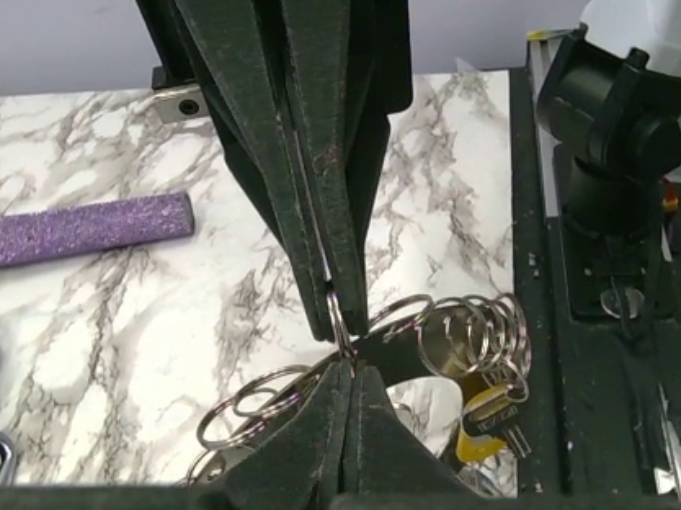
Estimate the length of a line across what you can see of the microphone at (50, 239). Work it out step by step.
Real span ≈ 4.0 cm
Edge pixels: (47, 212), (53, 259)
Span in pixels = √((53 - 47)² + (259 - 212)²) = 47 px
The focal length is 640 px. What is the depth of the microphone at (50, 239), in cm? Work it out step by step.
Depth = focal length · real span / span in pixels = 640 · 4.0 / 47 = 54.5 cm
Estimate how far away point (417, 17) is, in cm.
70.4
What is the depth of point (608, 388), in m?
0.41
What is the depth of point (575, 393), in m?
0.41
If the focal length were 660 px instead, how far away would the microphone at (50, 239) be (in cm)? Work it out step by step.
Depth = focal length · real span / span in pixels = 660 · 4.0 / 47 = 56.2 cm
